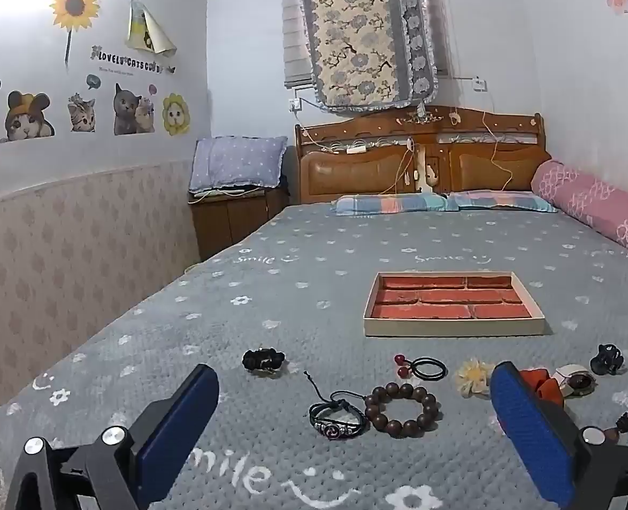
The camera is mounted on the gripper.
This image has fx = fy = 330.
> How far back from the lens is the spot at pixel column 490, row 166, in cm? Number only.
188.6
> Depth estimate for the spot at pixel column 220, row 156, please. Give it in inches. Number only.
85.1
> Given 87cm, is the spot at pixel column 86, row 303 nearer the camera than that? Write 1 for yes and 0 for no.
0
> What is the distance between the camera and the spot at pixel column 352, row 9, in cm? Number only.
187.8
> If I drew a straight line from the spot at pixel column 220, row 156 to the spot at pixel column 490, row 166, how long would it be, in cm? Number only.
180.4
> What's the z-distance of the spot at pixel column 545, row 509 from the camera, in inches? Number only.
7.0
